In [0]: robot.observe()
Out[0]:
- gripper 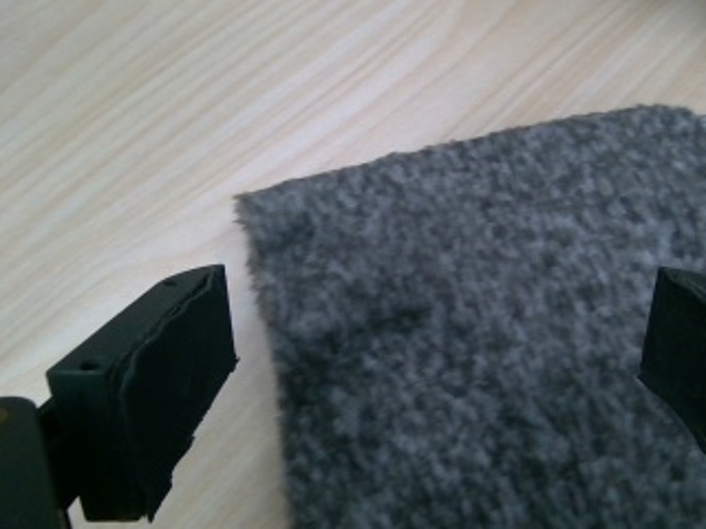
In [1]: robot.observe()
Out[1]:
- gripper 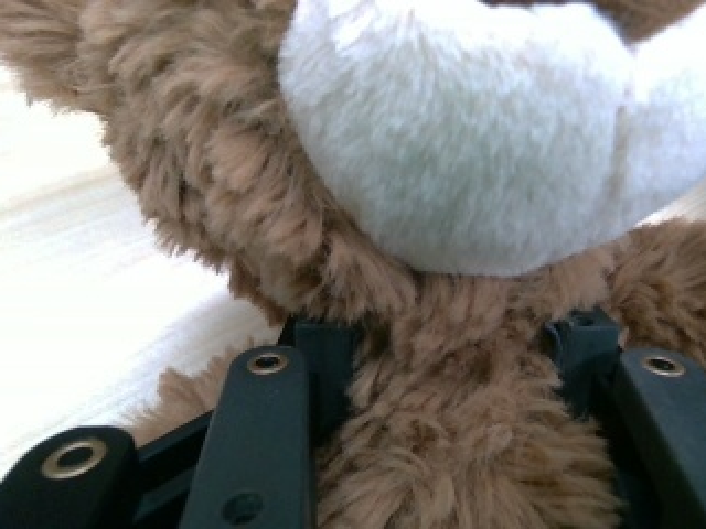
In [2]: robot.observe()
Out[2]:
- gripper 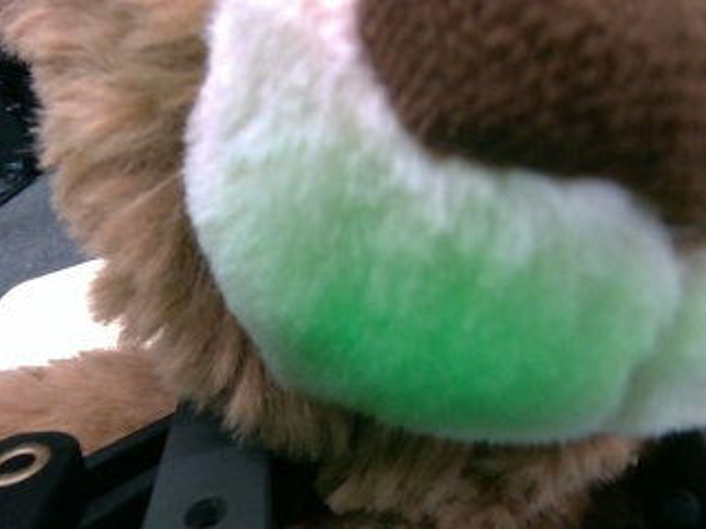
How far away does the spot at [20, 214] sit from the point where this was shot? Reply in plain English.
The estimated depth of the spot at [20, 214] from the camera is 55.6 inches.
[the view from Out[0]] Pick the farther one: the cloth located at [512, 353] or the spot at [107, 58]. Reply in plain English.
In terms of distance to the camera, between the cloth located at [512, 353] and the spot at [107, 58] the larger belongs to the spot at [107, 58].
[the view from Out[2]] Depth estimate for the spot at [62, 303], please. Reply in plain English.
The spot at [62, 303] has a depth from the camera of 16.2 inches.
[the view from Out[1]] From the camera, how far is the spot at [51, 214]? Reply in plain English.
The depth of the spot at [51, 214] is 8.0 inches.
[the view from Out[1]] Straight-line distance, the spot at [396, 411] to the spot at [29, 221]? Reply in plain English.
In the real scene, the spot at [396, 411] and the spot at [29, 221] are separated by 7.3 inches, point to point.
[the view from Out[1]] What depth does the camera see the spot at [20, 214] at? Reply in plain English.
From the look of it, the spot at [20, 214] is 7.9 inches from the camera.
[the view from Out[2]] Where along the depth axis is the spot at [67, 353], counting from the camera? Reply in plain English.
Relative to the camera, the spot at [67, 353] sits at a depth of 14.9 inches.
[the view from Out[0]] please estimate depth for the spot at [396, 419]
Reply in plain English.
The spot at [396, 419] lies at roughly 5.1 inches from the camera.
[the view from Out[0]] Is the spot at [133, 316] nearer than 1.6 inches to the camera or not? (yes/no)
No.
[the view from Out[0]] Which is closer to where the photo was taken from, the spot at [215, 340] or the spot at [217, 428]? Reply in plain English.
Looking at the spot at [215, 340] and the spot at [217, 428], what sits nearer the lens is the spot at [215, 340].
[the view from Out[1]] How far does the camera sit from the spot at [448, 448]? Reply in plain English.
The photo places the spot at [448, 448] at a depth of 2.8 inches.
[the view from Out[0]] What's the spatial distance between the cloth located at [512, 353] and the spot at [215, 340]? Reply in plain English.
Measured point to point, the cloth located at [512, 353] and the spot at [215, 340] are 3.2 inches apart.
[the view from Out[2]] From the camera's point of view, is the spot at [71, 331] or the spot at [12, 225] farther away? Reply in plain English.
Out of the spot at [12, 225] and the spot at [71, 331], the one further from the camera is the spot at [12, 225].
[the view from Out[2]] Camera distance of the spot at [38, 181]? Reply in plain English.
The spot at [38, 181] is at a depth of 59.1 inches.
